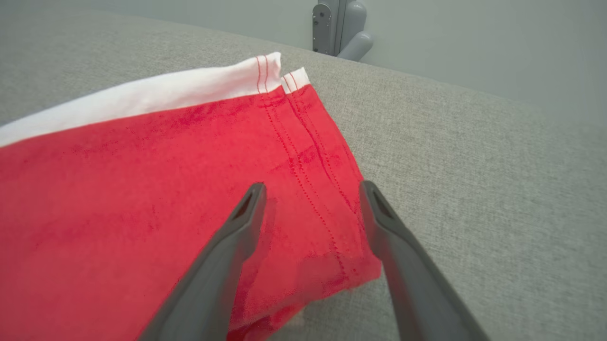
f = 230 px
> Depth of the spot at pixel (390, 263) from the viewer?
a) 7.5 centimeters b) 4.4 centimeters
a)
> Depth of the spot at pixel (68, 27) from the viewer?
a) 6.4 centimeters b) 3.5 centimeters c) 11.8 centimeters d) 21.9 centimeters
d)
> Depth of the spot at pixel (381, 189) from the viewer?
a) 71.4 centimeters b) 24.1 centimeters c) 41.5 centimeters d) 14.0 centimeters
d)
